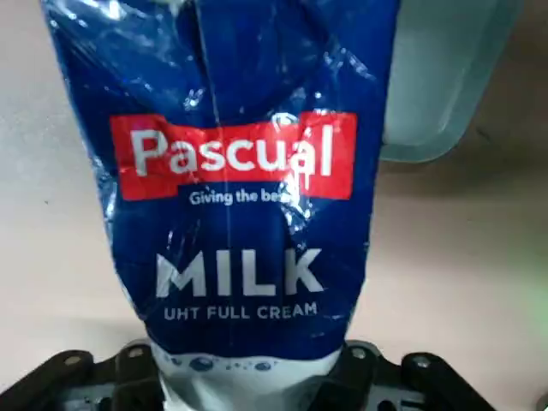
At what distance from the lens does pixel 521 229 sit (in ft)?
1.064

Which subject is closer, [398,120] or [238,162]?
[238,162]

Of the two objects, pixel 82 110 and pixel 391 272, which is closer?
pixel 82 110

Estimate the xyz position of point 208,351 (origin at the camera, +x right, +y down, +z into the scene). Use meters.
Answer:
(-0.016, 0.034, 0.081)

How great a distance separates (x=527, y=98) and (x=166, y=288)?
12.05 inches

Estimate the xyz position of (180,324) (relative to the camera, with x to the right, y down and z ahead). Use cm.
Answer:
(-2.2, 2.7, 7.8)

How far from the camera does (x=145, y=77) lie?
0.065m

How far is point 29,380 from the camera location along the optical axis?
9.0cm

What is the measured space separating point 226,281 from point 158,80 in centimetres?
4.4

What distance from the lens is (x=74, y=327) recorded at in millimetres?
413

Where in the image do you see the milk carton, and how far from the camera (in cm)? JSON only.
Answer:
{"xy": [249, 180], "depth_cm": 7.1}

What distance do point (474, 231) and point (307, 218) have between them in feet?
1.039

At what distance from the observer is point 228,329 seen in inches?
3.08

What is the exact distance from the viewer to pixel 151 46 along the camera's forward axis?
0.063 m

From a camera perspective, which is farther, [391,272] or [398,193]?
[391,272]

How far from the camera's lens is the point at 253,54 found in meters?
0.063

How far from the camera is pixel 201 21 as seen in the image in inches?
2.40

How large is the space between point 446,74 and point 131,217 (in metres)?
0.252
